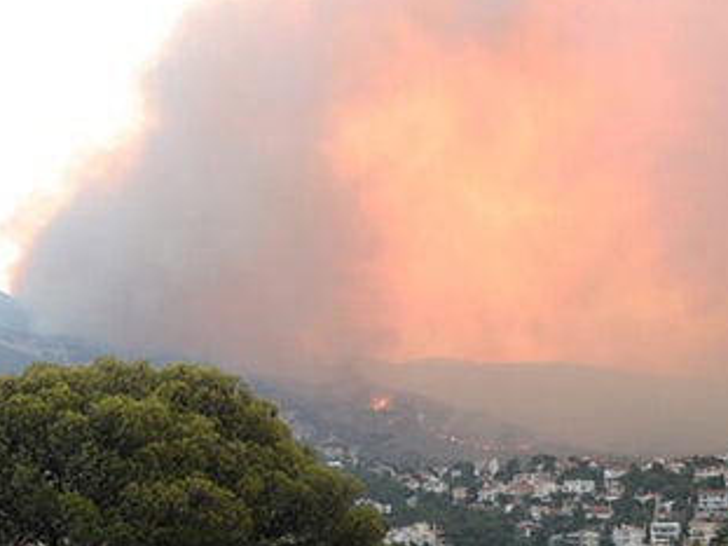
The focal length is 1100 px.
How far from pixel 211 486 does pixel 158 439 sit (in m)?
1.34

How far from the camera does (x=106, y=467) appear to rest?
17.2 m

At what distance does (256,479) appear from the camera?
59.1ft

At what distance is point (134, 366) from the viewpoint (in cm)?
2006

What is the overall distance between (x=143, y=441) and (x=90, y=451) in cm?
92

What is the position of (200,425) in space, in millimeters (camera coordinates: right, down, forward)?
(-2766, 2566, 18254)

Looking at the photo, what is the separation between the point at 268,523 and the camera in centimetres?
1843

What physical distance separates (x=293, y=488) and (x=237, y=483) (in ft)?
3.30

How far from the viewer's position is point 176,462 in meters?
17.6

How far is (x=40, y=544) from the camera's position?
18.1 metres

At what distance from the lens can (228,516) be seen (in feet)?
55.6

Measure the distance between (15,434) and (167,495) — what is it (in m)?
3.16

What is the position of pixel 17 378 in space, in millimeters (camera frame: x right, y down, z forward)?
(-6354, 1913, 19488)

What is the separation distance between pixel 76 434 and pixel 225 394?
10.4 ft

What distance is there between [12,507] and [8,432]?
141cm

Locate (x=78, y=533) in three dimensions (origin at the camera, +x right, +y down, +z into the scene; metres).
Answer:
(-4.45, 4.06, 16.51)

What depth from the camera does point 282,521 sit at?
61.3ft

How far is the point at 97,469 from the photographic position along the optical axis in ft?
56.4
